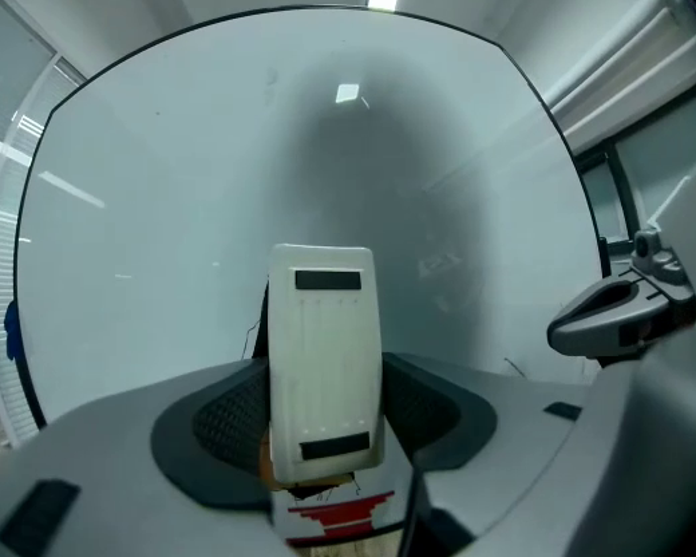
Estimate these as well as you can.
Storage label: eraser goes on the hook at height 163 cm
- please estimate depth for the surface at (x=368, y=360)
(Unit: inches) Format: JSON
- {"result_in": 3.7}
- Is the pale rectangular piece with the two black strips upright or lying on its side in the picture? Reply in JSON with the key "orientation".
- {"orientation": "upright"}
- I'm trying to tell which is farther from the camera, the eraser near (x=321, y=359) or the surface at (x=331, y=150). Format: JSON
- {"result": "surface at (x=331, y=150)"}
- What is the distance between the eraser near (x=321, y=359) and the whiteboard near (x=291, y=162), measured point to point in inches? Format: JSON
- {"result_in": 7.4}
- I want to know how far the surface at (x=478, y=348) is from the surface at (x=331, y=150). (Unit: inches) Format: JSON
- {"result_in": 11.3}
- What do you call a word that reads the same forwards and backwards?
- A word that reads the same in both directions is called a palindrome.
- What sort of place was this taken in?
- It looks like an indoor room with pale walls and a ceiling light.
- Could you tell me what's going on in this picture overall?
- A gripper with grey and black fingers is holding a white rectangular piece with two black strips on it. Behind it is a large, shiny whiteboard with a dark shadow across it and a few light reflections. Parts of a room show around the edges, including what look like blinds on the left.
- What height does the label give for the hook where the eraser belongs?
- 163 cm
